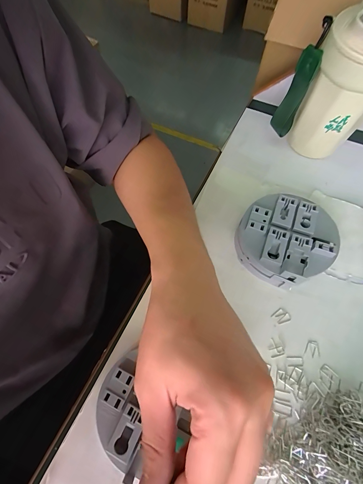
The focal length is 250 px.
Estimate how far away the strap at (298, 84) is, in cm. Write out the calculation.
Opposite edges: (331, 16), (276, 133)
True size ≈ 15.9 cm
Apparent size = sqrt((331 - 276)^2 + (133 - 16)^2) = 129 px
Distance from the camera = focal length * true size / apparent size = 250 * 15.9 / 129 = 30.8 cm
